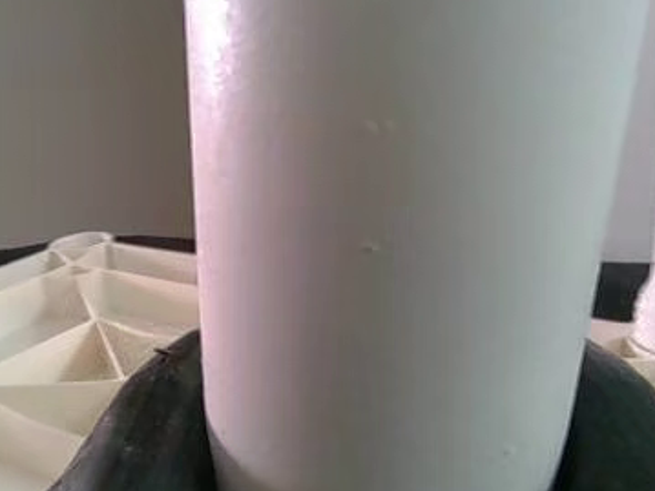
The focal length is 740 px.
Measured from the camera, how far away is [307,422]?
6.0 cm

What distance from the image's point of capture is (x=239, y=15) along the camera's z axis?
0.192ft

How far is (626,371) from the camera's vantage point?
0.243 ft

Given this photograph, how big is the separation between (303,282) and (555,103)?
0.024 metres

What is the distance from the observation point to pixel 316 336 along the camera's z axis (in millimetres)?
59

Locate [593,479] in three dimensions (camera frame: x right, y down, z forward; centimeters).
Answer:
(2.3, 2.0, 6.4)

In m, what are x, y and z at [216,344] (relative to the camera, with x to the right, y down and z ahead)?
(-0.010, 0.009, 0.065)

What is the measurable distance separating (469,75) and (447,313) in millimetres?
18

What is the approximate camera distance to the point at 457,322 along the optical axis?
0.058m

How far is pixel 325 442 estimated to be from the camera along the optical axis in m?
0.060

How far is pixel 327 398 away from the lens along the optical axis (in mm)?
59

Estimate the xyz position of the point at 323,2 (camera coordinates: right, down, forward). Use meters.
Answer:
(0.000, -0.018, 0.055)

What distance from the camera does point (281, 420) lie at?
61 millimetres

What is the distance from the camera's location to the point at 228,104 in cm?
6.1

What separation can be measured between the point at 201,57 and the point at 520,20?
0.026 meters

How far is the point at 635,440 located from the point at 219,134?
0.045 m
